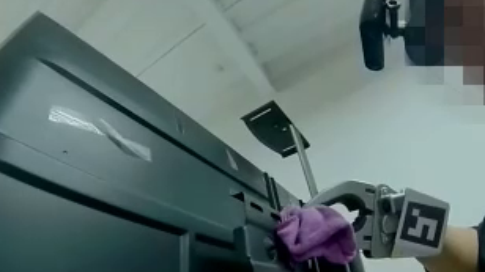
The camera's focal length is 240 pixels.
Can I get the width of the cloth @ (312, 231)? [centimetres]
Approximately 6.6 centimetres.
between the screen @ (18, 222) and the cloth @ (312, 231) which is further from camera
The cloth is farther.
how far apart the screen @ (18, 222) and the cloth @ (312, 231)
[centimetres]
~31.3 centimetres
